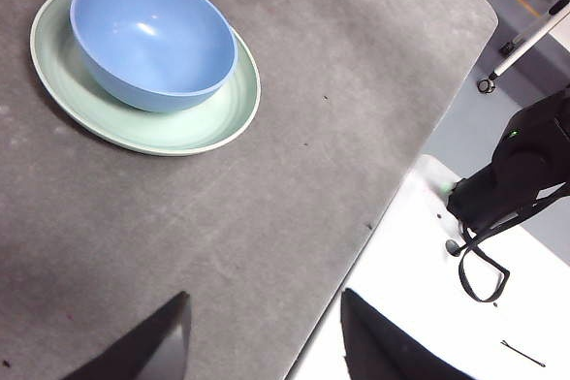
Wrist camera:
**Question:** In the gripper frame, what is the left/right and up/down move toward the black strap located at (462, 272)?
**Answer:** 20.0 centimeters right / 16.0 centimeters down

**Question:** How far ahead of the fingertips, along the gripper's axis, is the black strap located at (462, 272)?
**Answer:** 29.3 centimeters

